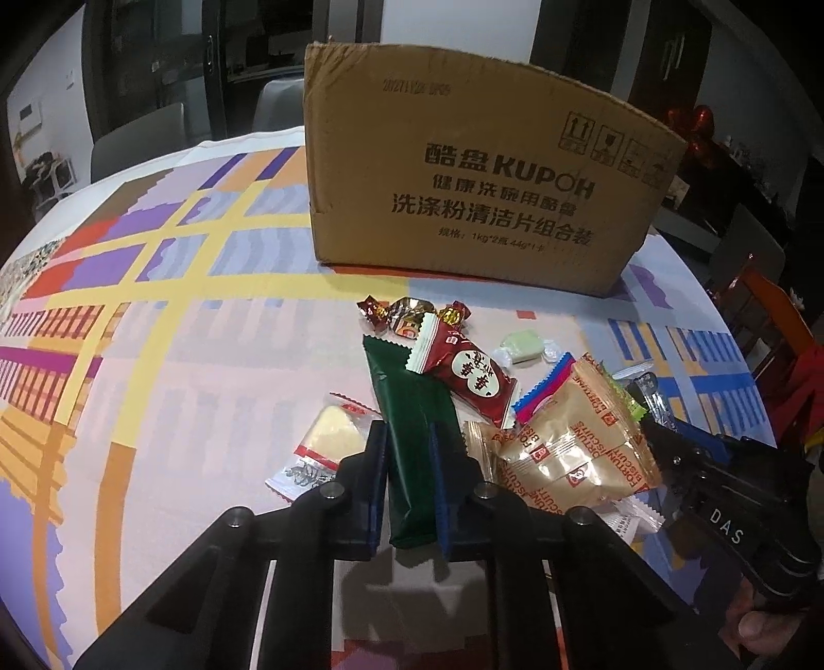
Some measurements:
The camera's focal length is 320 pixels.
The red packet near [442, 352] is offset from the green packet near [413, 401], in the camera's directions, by 1.3cm right, 2.0cm up and 1.6cm forward.
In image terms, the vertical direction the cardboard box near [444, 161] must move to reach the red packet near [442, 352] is down.
